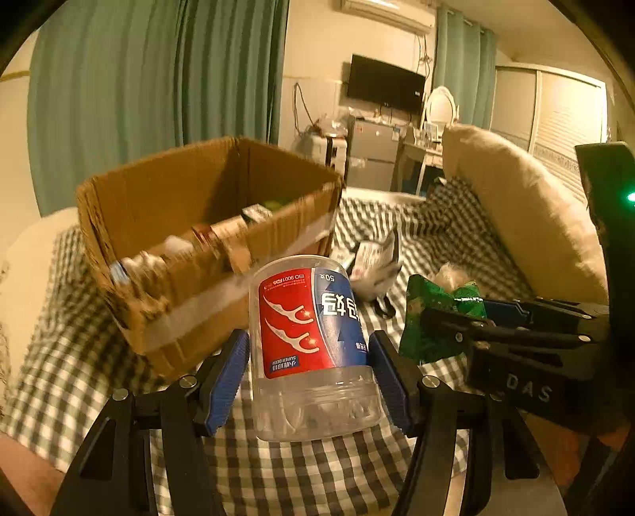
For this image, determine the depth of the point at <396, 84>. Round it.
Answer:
about 156 cm
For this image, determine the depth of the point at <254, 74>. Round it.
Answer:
about 150 cm
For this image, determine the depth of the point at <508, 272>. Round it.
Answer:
about 29 cm
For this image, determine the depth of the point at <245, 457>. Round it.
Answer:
about 15 cm
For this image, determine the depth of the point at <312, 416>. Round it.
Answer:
about 8 cm
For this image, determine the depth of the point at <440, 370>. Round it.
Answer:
about 23 cm
